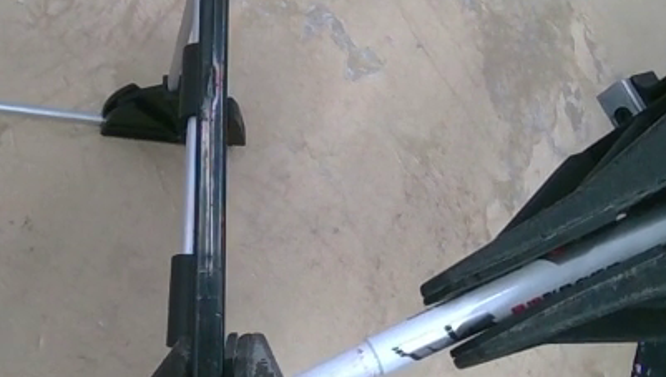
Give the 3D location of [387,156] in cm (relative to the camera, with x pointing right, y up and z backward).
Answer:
(3.1, 1.8, -43.1)

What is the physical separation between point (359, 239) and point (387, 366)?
0.235 m

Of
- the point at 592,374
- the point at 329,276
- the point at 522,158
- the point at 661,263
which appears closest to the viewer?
the point at 661,263

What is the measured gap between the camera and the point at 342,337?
1.227ft

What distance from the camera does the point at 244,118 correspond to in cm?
39.4

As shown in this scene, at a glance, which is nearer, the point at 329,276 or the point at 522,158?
the point at 329,276

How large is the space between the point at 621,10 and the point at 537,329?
1.612 ft

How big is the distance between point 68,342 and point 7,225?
0.202 feet

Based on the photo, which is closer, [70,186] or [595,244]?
[595,244]

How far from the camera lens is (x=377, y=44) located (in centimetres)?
45.9

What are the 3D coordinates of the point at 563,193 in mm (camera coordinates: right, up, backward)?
(53, -1, -172)

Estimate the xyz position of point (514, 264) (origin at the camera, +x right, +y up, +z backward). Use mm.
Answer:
(42, -18, -170)

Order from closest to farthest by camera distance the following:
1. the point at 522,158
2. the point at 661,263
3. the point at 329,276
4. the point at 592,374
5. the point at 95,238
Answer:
the point at 661,263 < the point at 95,238 < the point at 329,276 < the point at 592,374 < the point at 522,158

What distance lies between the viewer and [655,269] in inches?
6.28

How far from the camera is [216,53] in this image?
135mm

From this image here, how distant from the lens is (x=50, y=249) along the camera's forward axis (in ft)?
1.048

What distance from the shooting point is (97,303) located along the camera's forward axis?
0.321 m

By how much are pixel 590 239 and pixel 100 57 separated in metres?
0.280

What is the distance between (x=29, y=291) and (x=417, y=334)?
0.212m

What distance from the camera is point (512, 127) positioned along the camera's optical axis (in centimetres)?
48.8

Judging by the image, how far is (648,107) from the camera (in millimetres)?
177

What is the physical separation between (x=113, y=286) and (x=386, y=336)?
19.7cm
